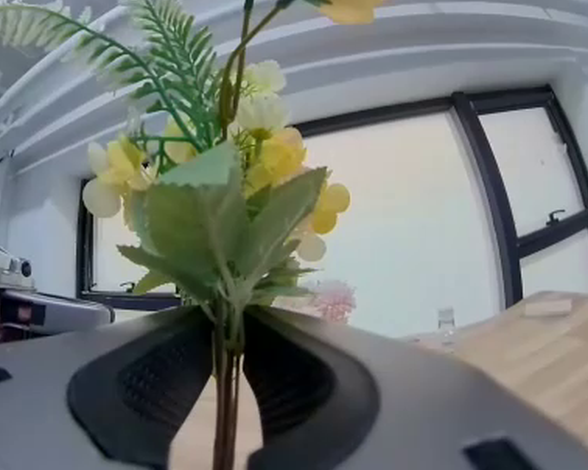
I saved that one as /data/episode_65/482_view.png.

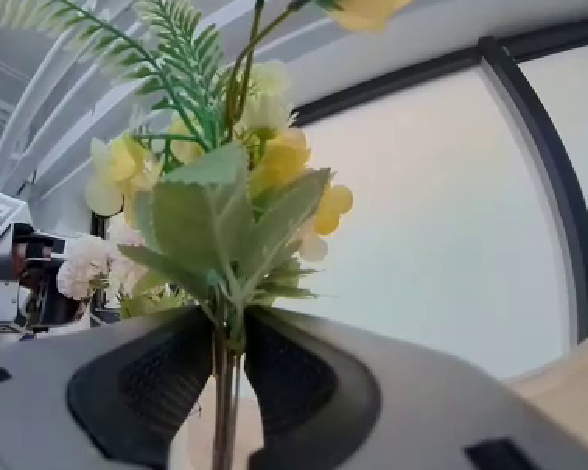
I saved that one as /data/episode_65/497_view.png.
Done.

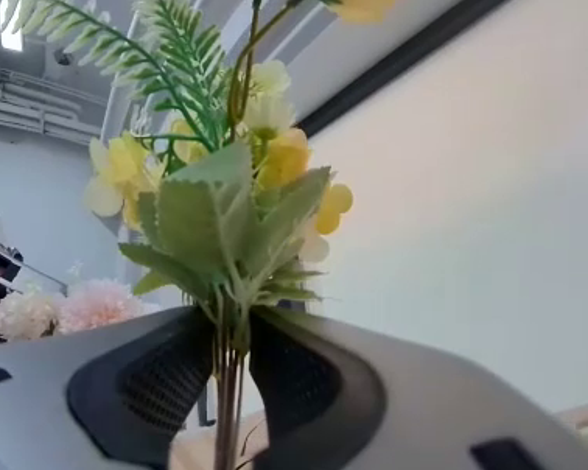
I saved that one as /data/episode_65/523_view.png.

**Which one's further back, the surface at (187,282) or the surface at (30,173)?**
surface at (30,173)

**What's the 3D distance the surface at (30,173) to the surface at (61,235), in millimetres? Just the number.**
779

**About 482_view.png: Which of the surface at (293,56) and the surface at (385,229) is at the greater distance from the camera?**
surface at (385,229)

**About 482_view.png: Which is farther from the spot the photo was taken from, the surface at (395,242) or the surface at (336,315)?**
surface at (395,242)

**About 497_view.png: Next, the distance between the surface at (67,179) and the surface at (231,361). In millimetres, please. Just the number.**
2035

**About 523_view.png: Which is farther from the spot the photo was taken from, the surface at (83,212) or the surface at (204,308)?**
surface at (83,212)

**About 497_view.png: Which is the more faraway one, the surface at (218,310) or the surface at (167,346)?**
surface at (218,310)

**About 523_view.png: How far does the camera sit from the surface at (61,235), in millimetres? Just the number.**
1572

